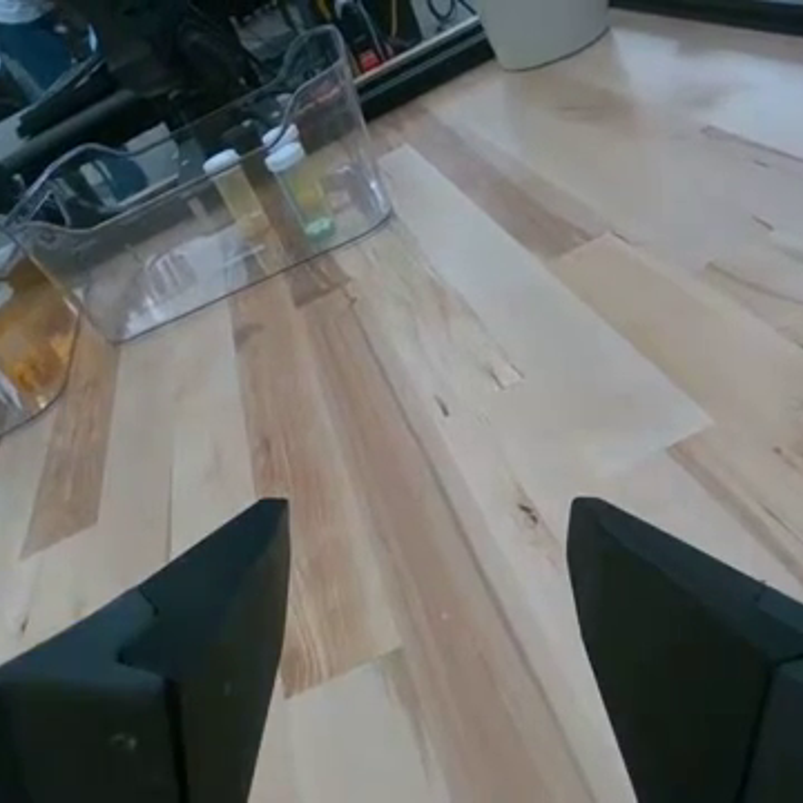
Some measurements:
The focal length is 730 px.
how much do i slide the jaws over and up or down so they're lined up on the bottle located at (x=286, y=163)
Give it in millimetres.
left 56 millimeters and up 35 millimeters
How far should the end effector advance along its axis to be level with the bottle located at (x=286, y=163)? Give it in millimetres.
406 millimeters
